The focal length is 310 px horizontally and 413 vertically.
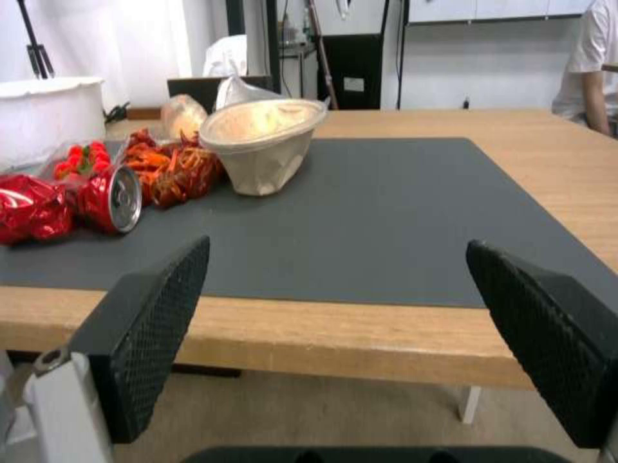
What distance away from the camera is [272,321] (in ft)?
0.755

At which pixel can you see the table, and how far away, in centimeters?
[387, 334], 21.5 centimeters

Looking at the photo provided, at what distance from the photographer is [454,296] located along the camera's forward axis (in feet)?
0.790

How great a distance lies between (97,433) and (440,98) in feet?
10.191

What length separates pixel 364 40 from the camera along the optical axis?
8.251 feet

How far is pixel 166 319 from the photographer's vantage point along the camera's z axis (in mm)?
87

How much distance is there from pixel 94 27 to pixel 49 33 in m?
0.127

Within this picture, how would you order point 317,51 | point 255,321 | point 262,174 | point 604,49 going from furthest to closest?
point 317,51
point 604,49
point 262,174
point 255,321

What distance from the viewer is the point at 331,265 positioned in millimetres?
280

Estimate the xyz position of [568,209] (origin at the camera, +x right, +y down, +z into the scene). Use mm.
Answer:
(281, -21, 339)

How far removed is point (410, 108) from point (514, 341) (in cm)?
297.5

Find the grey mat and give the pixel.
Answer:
(387,219)

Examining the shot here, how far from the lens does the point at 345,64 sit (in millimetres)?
2612

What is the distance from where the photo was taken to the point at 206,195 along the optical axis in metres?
0.412

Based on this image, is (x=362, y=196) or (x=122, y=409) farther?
(x=362, y=196)

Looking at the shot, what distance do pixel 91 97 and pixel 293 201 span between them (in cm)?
44.3

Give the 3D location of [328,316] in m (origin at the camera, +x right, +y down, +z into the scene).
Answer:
(0.013, 0.045, 0.231)

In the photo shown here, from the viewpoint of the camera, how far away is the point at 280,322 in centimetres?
22.9

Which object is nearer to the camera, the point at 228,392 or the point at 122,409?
the point at 122,409
